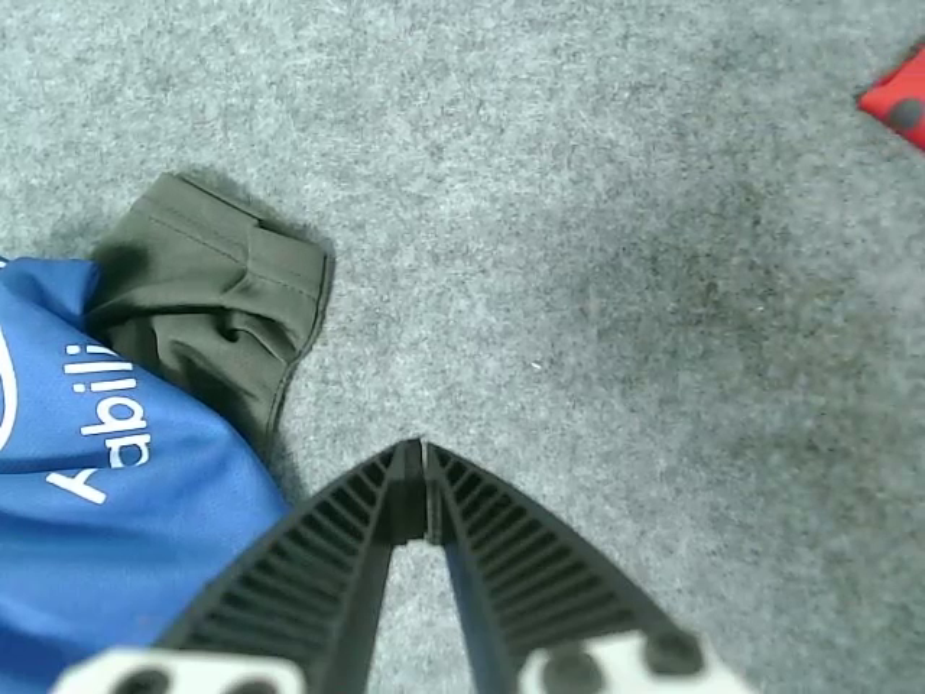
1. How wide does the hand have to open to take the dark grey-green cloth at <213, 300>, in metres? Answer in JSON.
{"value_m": 0.085}
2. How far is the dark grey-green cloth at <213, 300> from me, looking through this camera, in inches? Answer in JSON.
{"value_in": 8.7}
